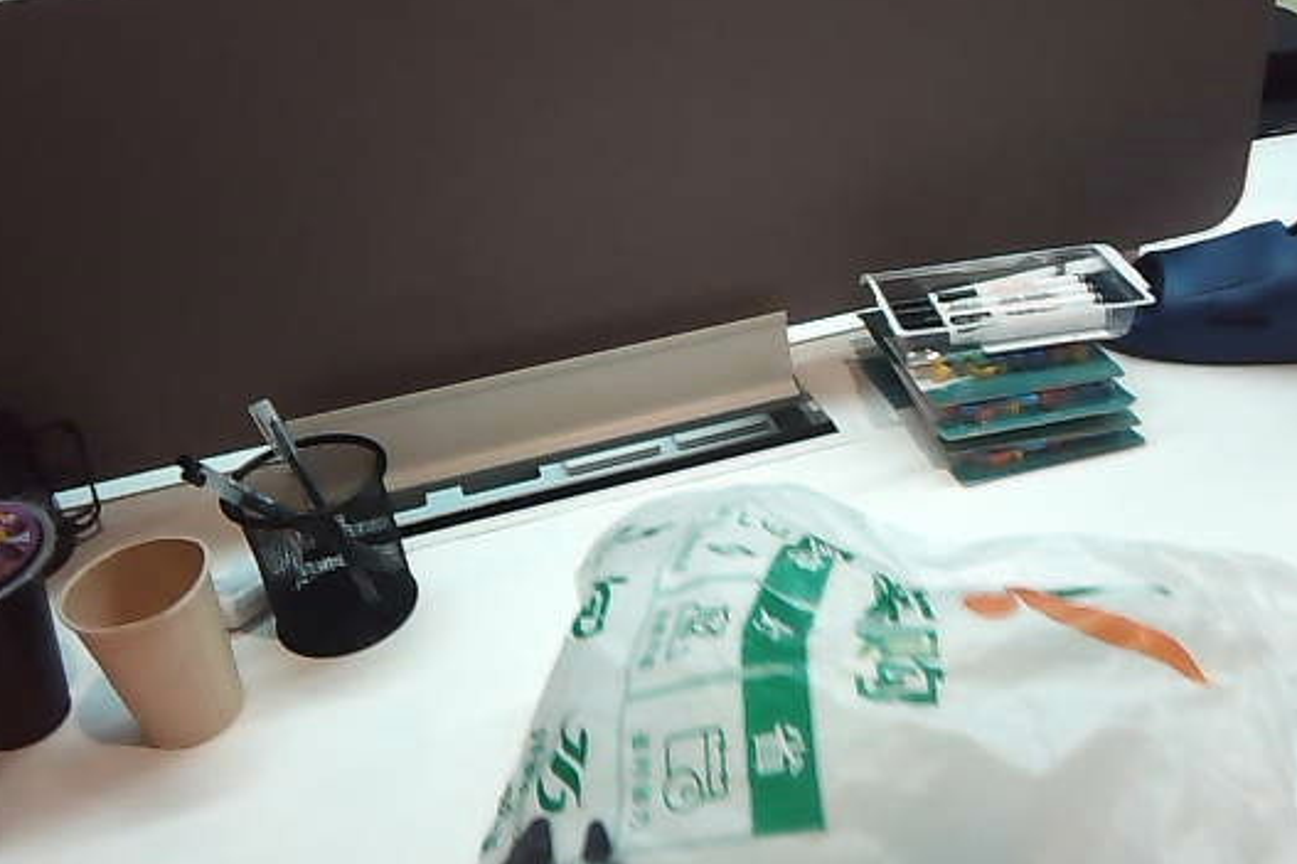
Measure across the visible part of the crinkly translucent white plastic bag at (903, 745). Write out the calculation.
Real size ≈ 23.9 cm
Edge pixels: (528, 743), (1294, 748)
Size in the image = √((1294 - 528)² + (748 - 743)²) = 766 px
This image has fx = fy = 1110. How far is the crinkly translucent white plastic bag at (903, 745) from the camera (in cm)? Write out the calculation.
Distance from the camera = focal length · real size / size in the image = 1110 · 23.9 / 766 = 34.6 cm
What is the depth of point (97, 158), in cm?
68.9
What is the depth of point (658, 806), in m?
0.34
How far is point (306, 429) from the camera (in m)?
0.79
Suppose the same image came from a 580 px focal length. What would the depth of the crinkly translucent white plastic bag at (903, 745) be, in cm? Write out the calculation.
Distance from the camera = focal length · real size / size in the image = 580 · 23.9 / 766 = 18.1 cm
